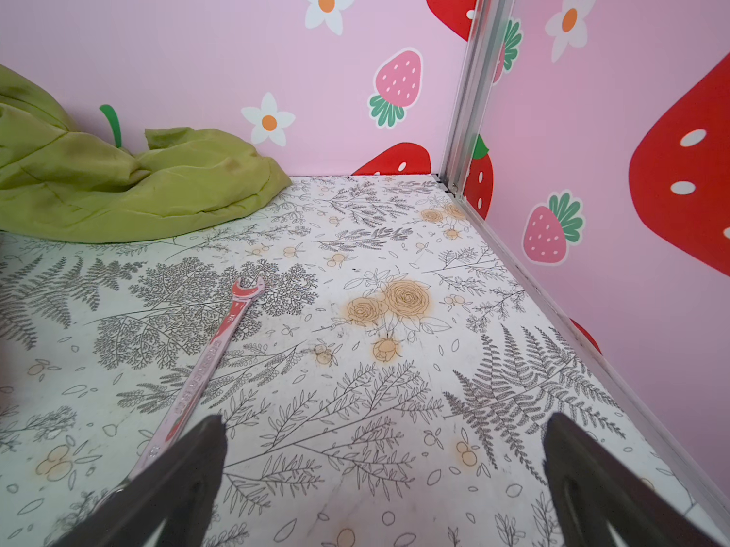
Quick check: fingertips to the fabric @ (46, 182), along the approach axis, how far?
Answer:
Roughly 8.0 in.
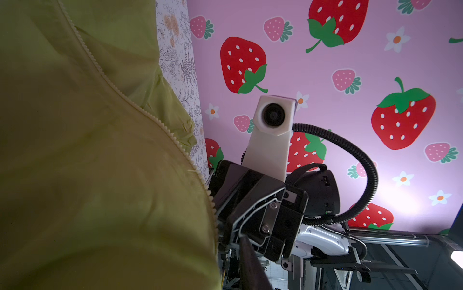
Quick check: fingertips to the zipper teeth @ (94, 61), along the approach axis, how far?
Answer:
Roughly 4.0 in.
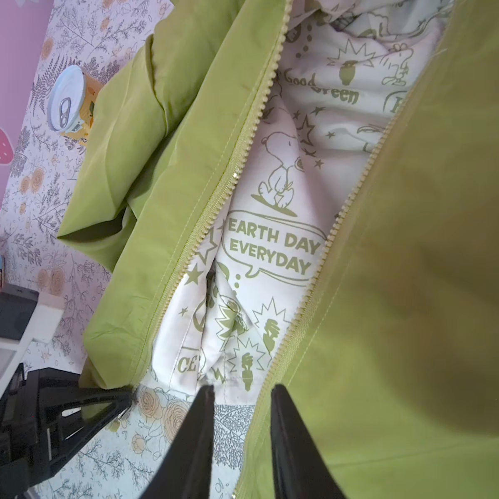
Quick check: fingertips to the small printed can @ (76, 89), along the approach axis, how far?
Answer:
Roughly 11.5 in.
